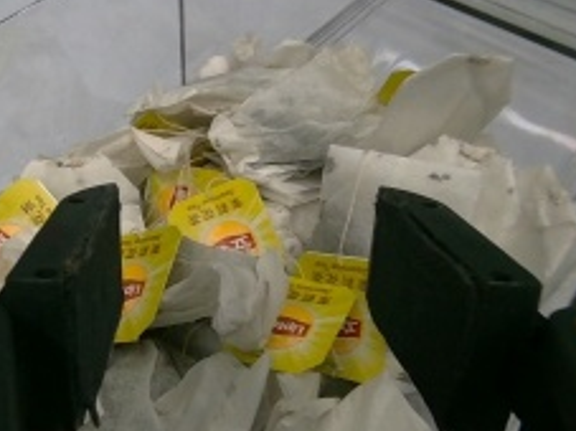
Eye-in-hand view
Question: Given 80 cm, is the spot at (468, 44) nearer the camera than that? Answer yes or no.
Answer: Yes

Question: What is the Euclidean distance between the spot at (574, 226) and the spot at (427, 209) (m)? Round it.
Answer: Around 0.05 m

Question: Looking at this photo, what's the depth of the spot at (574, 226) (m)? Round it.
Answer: Around 0.13 m

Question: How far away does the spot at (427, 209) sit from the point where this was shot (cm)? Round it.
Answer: Around 10 cm

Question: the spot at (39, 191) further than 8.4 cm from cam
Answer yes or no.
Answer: Yes

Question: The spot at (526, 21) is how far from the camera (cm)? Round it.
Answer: Around 13 cm

